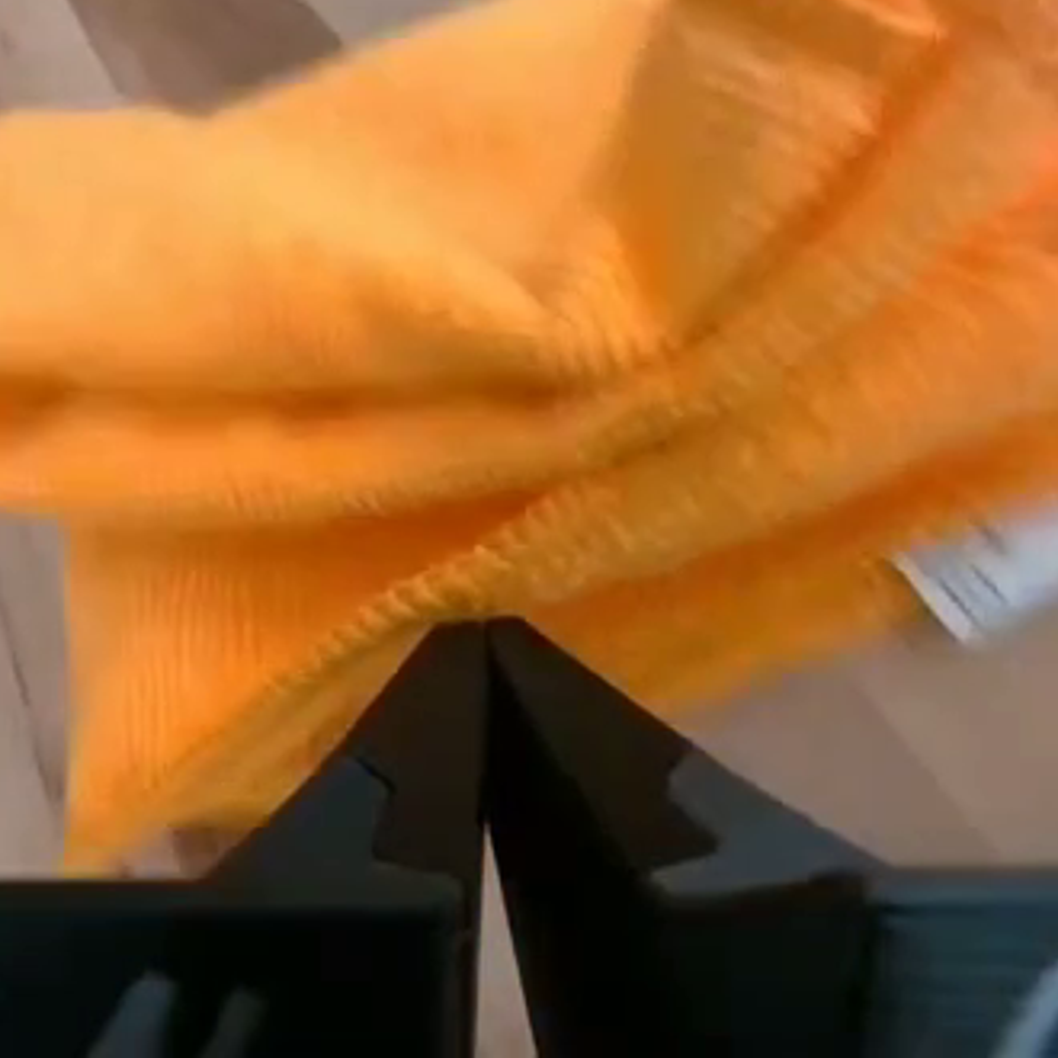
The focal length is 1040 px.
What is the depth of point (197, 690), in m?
0.13
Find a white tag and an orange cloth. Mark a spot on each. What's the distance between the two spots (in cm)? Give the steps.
White tag: pixel (995, 575), depth ≈ 11.3 cm
Orange cloth: pixel (726, 267), depth ≈ 10.7 cm
Difference in the image plane ≈ 4.5 cm
Depth difference = 11.3 − 10.7 = 0.6 cm
Distance = √(difference in the image plane² + depth difference²) = √(4.5² + 0.6²) = 4.5 cm
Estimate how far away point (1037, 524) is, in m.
0.11
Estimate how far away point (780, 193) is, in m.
0.10
